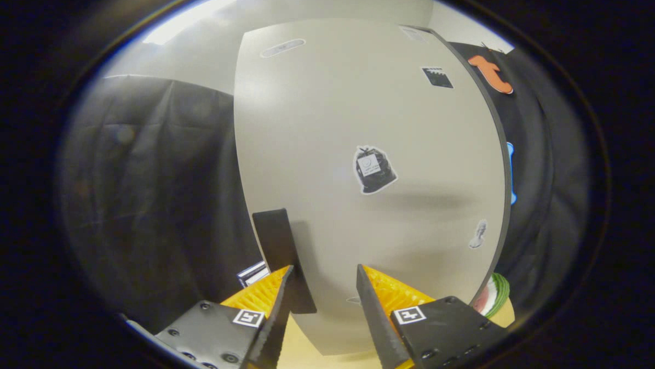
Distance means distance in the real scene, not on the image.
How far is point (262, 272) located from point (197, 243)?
34.9 cm

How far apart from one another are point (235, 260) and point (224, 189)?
15.70 inches

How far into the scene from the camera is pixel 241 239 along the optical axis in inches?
30.74

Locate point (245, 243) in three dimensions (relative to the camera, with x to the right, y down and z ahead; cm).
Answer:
(-41.5, 33.5, 79.3)

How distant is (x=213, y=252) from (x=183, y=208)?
0.26m

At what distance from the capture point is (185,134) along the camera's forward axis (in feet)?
1.96

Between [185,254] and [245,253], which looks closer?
[185,254]

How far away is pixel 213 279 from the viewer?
22.90 inches

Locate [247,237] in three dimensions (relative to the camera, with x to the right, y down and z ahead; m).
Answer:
(-0.410, 0.303, 0.811)

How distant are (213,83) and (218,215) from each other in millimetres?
1001

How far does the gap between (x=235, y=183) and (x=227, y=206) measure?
14.1 centimetres

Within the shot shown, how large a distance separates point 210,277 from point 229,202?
424mm

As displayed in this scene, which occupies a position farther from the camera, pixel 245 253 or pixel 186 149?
pixel 245 253

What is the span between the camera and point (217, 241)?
2.190ft

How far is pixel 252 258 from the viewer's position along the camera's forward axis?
0.80 metres

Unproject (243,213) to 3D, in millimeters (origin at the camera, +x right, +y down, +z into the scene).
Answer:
(-424, 162, 825)

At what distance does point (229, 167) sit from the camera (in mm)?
799

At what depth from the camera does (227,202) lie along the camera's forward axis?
2.488ft

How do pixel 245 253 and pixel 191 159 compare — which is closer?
pixel 191 159

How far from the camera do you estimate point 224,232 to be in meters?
0.71

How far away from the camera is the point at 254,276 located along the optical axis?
1.586 feet
